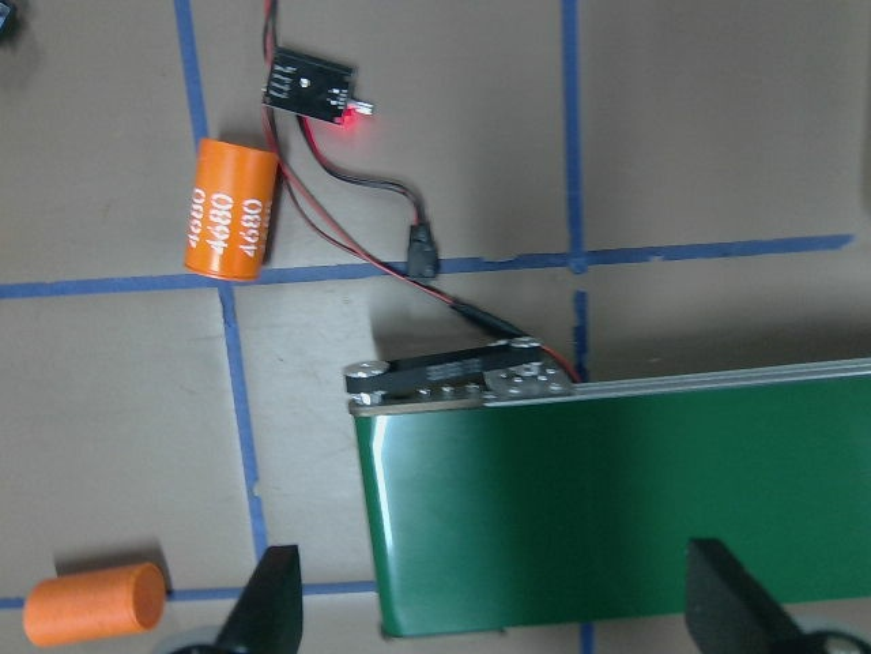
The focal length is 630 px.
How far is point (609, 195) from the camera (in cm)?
39.7
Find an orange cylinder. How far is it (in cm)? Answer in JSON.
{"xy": [234, 184], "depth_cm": 36.0}
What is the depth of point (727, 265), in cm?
40.8
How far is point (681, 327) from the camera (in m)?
0.417
